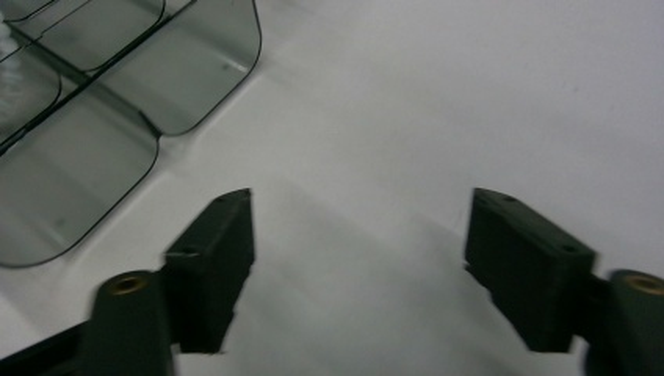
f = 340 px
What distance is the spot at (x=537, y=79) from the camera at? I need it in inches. 5.7in
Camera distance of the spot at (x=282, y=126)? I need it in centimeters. 13.9cm
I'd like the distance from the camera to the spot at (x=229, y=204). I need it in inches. 3.2in
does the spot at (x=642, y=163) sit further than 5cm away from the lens yes
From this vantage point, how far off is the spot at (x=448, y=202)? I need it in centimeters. 12.2cm
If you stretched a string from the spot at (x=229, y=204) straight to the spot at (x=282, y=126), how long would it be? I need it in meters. 0.064m
